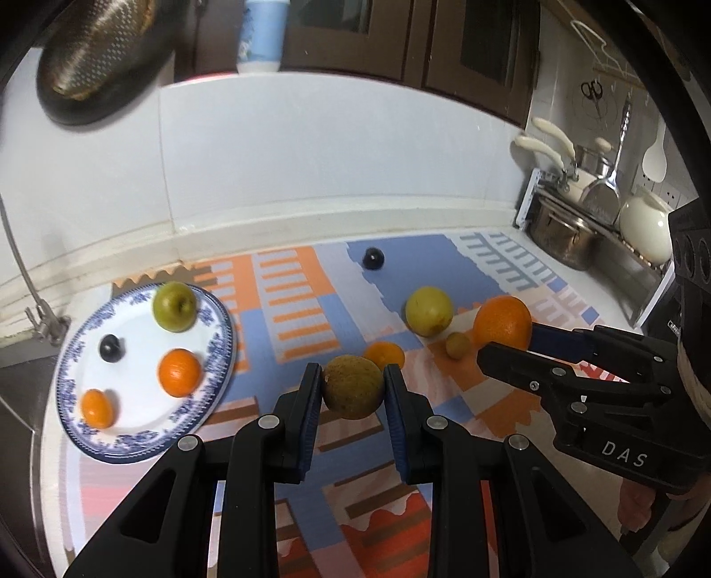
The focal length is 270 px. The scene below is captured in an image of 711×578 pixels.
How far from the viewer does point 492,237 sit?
1.631 feet

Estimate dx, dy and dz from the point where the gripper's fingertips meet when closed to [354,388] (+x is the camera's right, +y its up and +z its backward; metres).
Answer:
(0.001, 0.000, 0.024)

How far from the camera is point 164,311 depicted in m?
0.213

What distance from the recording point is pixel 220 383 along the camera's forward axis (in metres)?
0.192

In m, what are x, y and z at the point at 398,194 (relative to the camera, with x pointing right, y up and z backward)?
(0.078, 0.183, -0.433)

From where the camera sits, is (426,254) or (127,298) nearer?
(127,298)

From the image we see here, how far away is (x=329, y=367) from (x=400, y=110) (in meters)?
0.390

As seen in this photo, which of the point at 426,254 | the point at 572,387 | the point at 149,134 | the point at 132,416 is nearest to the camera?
the point at 572,387

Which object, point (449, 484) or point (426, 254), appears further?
point (426, 254)

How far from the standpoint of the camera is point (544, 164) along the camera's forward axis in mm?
514

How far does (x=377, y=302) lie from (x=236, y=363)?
167 millimetres

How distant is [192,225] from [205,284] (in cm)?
9.7

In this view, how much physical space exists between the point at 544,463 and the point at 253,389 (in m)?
0.209

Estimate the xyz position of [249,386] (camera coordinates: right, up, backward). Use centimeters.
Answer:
(-8.6, -7.1, -21.0)

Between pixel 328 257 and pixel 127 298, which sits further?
pixel 328 257

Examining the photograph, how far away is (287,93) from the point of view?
263 millimetres

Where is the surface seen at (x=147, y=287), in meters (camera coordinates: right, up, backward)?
(-0.252, 0.017, -0.268)

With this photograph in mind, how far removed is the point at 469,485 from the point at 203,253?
39.2 cm

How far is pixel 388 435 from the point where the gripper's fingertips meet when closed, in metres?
0.095

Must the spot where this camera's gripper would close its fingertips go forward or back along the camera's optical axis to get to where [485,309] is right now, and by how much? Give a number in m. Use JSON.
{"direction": "forward", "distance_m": 0.020}

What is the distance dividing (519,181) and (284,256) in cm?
57.4

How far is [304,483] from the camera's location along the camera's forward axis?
15.6cm

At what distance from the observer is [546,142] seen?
0.464m

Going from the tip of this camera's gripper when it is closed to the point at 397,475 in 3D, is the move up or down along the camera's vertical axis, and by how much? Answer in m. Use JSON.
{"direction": "down", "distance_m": 0.090}

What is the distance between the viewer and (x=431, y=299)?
0.255 m

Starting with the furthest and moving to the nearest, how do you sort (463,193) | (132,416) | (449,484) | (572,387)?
(463,193) → (132,416) → (572,387) → (449,484)

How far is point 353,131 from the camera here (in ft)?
1.093
